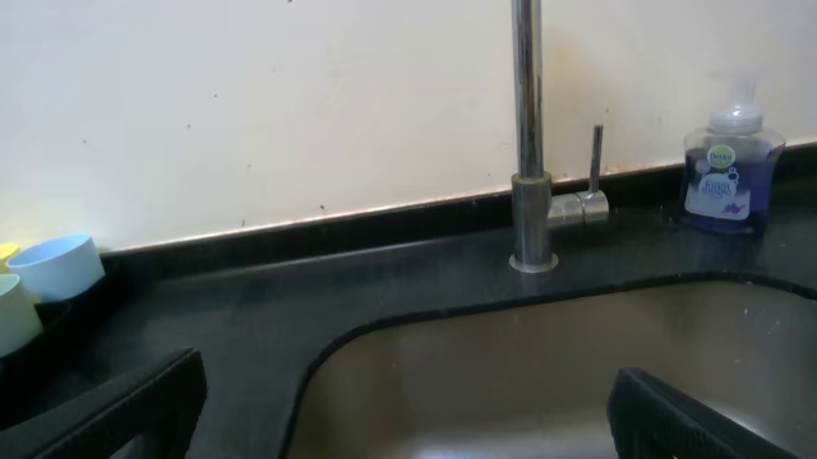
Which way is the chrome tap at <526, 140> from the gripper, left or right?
right

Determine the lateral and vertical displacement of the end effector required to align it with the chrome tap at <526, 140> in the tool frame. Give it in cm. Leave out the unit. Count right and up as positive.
(10.1, -2.7)

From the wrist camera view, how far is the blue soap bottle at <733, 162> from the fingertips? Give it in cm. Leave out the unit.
44.3

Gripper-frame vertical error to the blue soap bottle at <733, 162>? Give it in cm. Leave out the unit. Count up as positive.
-5.1

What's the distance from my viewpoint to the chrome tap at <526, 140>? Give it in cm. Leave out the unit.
37.3

